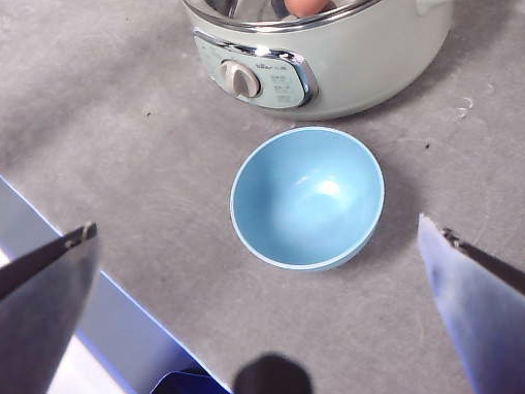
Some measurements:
**Find the distance between the blue bowl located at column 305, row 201 and the camera. (Unit: inches) Just the number.**
15.8

**How far must I translate sideways so my jaws align with the blue bowl? (Unit: inches) Just the number. Positive means right.**
+1.4

